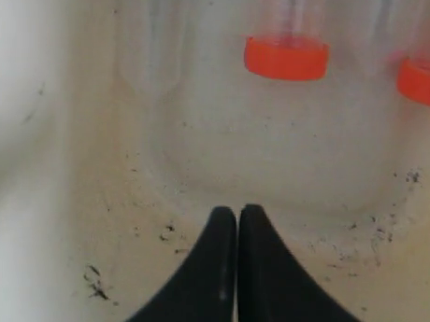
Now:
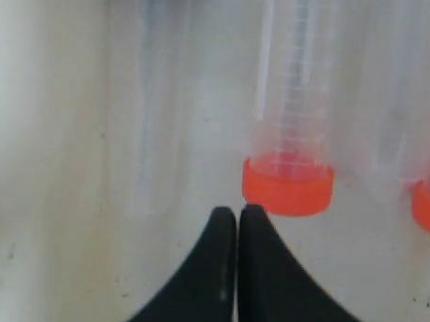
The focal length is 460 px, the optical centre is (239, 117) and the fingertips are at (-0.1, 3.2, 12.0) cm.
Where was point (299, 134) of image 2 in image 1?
[300, 2]
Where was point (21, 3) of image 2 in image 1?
out of view
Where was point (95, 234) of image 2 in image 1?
[108, 108]
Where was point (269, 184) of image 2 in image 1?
[271, 51]
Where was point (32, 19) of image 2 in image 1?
out of view
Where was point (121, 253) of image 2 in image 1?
[130, 130]
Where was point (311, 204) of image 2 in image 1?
[309, 70]
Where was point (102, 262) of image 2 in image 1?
[113, 137]
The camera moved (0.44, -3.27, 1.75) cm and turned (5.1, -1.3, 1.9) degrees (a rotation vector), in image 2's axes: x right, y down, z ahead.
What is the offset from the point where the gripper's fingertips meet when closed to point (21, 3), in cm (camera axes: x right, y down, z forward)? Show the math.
Match in image 1: out of view, so can't triangulate
Estimated depth ≈ 13.3 cm
Right of the camera = (x − centre x) × depth / focal length = (21 − 239) × 13.3 / 460 = -6.3 cm
Down from the camera = (y − centre y) × depth / focal length = (3 − 117) × 13.3 / 460 = -3.3 cm
From the fingertips = (right, down, depth) − fingertips = (-6.3, -3.3, 13.3) − (-0.1, 3.2, 12.0) = (-6.2, -6.5, 1.3) cm
Between the fingers? no
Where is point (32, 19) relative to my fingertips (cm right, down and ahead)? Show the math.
Match in image 1: out of view, so can't triangulate
Estimated depth ≈ 13.9 cm
Right of the camera = (x − centre x) × depth / focal length = (32 − 239) × 13.9 / 460 = -6.3 cm
Down from the camera = (y − centre y) × depth / focal length = (19 − 117) × 13.9 / 460 = -3.0 cm
From the fingertips = (right, down, depth) − fingertips = (-6.3, -3.0, 13.9) − (-0.1, 3.2, 12.0) = (-6.2, -6.2, 1.9) cm
Between the fingers? no
